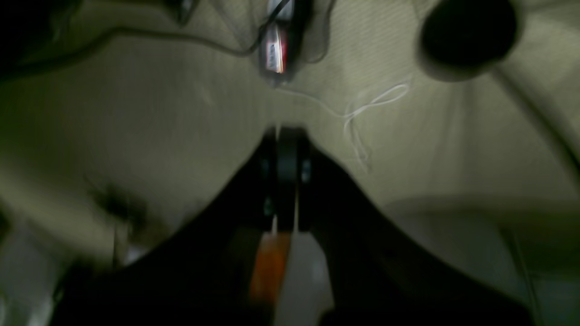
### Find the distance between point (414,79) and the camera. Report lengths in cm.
16.4 centimeters

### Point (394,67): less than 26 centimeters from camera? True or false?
true

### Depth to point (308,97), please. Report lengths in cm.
18.6 centimeters

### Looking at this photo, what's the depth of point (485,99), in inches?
6.4 inches

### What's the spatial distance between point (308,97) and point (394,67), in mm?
61 millimeters

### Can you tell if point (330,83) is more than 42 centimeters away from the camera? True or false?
false

